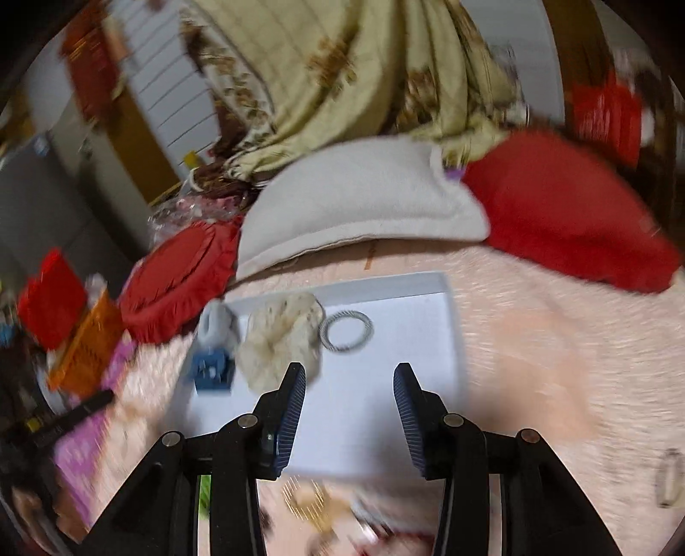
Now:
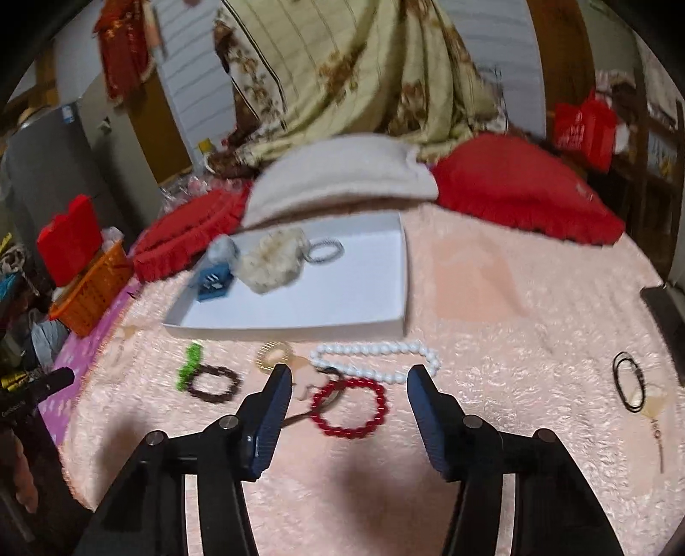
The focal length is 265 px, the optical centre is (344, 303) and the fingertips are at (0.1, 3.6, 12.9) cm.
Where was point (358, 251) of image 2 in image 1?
[393, 331]
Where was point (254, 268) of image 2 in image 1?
[259, 369]
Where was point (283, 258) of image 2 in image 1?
[293, 352]
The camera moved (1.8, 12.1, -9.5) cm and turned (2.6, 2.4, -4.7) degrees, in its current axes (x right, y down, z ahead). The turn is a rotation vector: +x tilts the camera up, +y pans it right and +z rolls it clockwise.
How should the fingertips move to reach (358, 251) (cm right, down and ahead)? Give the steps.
In image 1: (393, 331)
Lens distortion: small
Without the rotation = (393, 331) rotated by (-2.6, -2.4, 4.7) degrees = (379, 346)
Disparity in y = 346 - 251 = 95 px
Pixels from centre = 346 - 303 = 43 px
Depth = (focal length * move down - pixels from centre * move ahead) / disparity = (265 * 12.1 - 43 * (-9.5)) / 95 = (3206.5 - (-408.5)) / 95 = 3615 / 95 = 38.1 cm
Right of the camera ≈ 2.0 cm
Down from the camera ≈ -7.7 cm
From the fingertips = (right, down, depth) - fingertips = (2.0, -7.7, 38.1) - (0.1, 3.6, 12.9) = (1.9, -11.3, 25.2) cm
Between the fingers? no
